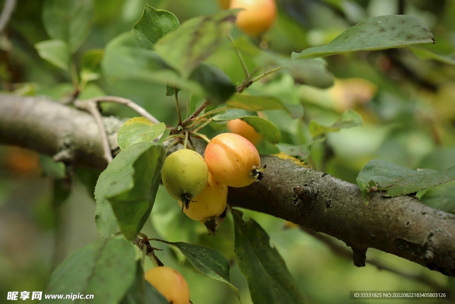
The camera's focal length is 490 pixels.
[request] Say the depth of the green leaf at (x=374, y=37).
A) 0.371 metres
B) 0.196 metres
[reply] B
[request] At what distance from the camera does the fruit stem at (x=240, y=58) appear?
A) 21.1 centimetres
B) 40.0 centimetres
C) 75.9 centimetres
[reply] A
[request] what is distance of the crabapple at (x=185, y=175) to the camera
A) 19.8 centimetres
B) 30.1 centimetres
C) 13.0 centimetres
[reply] A
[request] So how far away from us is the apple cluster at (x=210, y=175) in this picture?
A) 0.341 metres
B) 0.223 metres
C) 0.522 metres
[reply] B
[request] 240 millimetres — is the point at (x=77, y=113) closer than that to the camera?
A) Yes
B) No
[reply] B
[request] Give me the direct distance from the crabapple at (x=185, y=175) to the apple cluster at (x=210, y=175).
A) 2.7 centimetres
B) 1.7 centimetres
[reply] A
